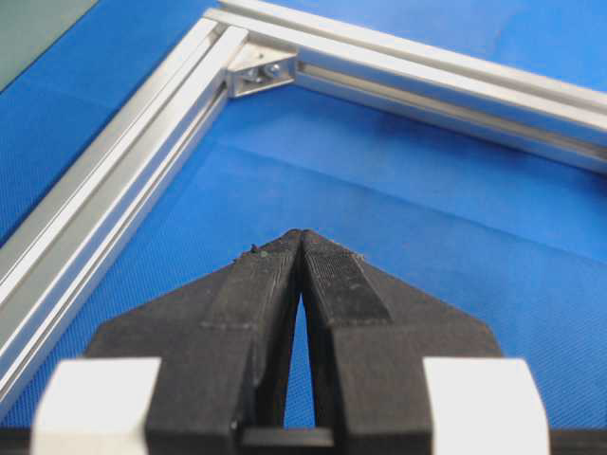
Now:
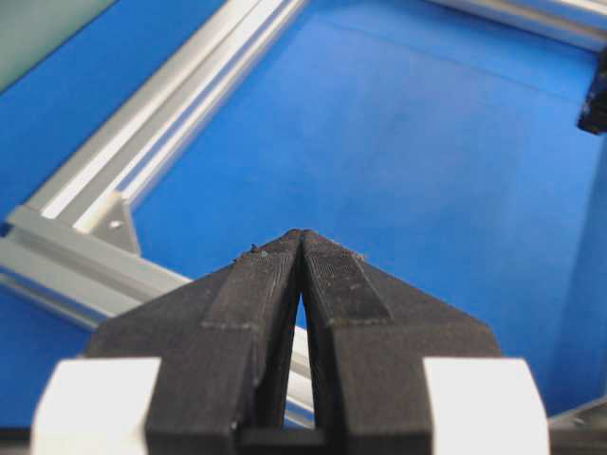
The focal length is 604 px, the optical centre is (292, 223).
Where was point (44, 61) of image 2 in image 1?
out of view
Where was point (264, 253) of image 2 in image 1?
on the gripper
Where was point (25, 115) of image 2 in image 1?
out of view
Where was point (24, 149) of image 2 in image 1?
out of view
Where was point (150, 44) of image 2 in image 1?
out of view
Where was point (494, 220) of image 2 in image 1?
out of view
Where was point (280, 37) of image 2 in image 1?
[175, 180]
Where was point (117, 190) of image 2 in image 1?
out of view
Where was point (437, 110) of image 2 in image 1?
hidden
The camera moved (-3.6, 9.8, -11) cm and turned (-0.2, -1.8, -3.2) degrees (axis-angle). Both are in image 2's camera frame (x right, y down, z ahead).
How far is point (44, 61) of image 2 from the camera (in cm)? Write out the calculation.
Same point in image 1: out of view, so can't triangulate
Depth ≈ 37.0 cm
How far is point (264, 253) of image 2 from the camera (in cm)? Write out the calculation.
Same point in image 1: it moves with the camera, so can't triangulate
Depth ≈ 12.3 cm
